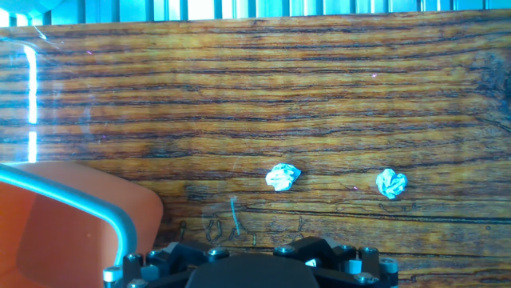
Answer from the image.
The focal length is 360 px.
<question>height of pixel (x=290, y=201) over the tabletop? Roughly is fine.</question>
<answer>About 0 inches</answer>
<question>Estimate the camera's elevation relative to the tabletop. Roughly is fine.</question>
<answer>About 17 inches</answer>
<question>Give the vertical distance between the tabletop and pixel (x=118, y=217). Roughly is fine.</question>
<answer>About 6 inches</answer>
